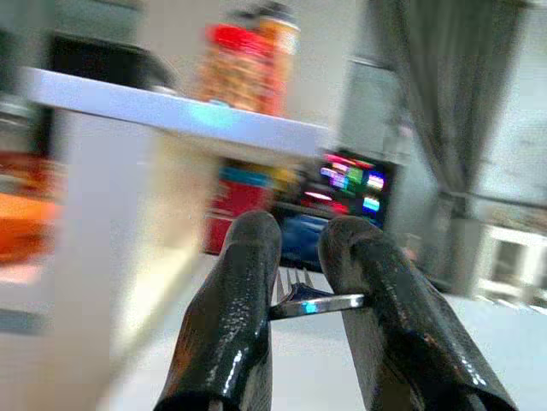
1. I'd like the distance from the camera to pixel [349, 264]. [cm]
8.0 centimetres
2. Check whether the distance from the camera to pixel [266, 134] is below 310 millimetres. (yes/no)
no
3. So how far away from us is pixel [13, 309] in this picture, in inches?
15.0 inches
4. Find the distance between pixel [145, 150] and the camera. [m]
0.362 metres
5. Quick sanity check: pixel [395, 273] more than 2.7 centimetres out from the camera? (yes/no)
yes
